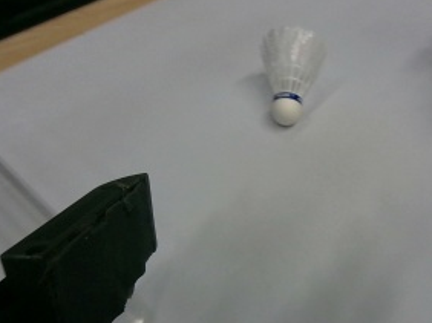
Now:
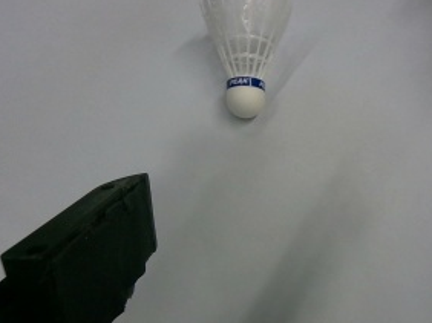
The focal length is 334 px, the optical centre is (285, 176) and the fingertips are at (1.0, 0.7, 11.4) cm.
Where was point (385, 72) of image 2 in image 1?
[398, 104]
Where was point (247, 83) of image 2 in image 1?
[289, 96]
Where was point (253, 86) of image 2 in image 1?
[294, 99]
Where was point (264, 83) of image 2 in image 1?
[302, 100]
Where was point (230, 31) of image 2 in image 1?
[280, 61]
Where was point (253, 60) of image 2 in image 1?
[295, 82]
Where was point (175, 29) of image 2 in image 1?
[238, 68]
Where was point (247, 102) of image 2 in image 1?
[287, 110]
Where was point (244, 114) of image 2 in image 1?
[284, 120]
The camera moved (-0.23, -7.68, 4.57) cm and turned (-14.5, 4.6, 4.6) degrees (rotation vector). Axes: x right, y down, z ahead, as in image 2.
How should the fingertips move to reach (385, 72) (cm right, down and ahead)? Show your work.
Same point in image 1: (398, 104)
Lens distortion: small
Without the rotation = (398, 104) rotated by (14.5, -4.6, -4.6) degrees = (368, 3)
Disparity in y = 3 − 72 = -69 px
Pixels from centre = 3 − 176 = -173 px
Depth = (focal length × move down − pixels from centre × move ahead) / disparity = (334 × (-7.68) − (-173) × 4.57) / (-69) = (-2565.12 − (-790.61)) / (-69) = -1774.51 / (-69) = 25.7 cm
Right of the camera = (x − centre x) × depth / focal length = (385 − 285) × 25.7 / 334 = 7.7 cm
Down from the camera = (y − centre y) × depth / focal length = (72 − 176) × 25.7 / 334 = -8.0 cm
From the fingertips = (right, down, depth) − fingertips = (7.7, -8.0, 25.7) − (1.0, 0.7, 11.4) = (6.7, -8.7, 14.3) cm
If I closed now, would that point be between the fingertips? no
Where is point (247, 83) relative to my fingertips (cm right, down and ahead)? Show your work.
Same point in image 1: (289, 96)
Lens distortion: small
Without the rotation = (289, 96) rotated by (14.5, -4.6, -4.6) degrees = (250, -1)
Disparity in y = -1 − 83 = -84 px
Pixels from centre = -1 − 176 = -177 px
Depth = (focal length × move down − pixels from centre × move ahead) / disparity = (334 × (-7.68) − (-177) × 4.57) / (-84) = (-2565.12 − (-808.89)) / (-84) = -1756.23 / (-84) = 20.9 cm
Right of the camera = (x − centre x) × depth / focal length = (247 − 285) × 20.9 / 334 = -2.4 cm
Down from the camera = (y − centre y) × depth / focal length = (83 − 176) × 20.9 / 334 = -5.8 cm
From the fingertips = (right, down, depth) − fingertips = (-2.4, -5.8, 20.9) − (1.0, 0.7, 11.4) = (-3.4, -6.5, 9.5) cm
If I closed now, would that point be between the fingertips? no
